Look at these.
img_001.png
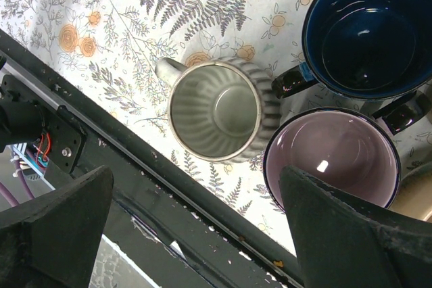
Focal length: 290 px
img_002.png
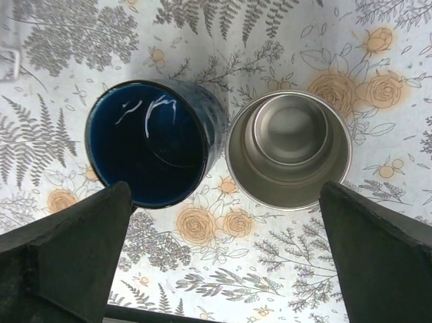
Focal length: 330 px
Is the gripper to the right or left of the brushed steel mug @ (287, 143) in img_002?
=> left
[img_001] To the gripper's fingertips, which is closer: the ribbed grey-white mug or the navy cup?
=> the ribbed grey-white mug
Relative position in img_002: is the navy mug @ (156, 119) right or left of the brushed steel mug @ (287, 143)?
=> left
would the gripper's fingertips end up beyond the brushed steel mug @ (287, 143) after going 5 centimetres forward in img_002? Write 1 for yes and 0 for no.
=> 0
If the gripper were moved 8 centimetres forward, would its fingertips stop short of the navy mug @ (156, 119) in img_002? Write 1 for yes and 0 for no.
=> 1
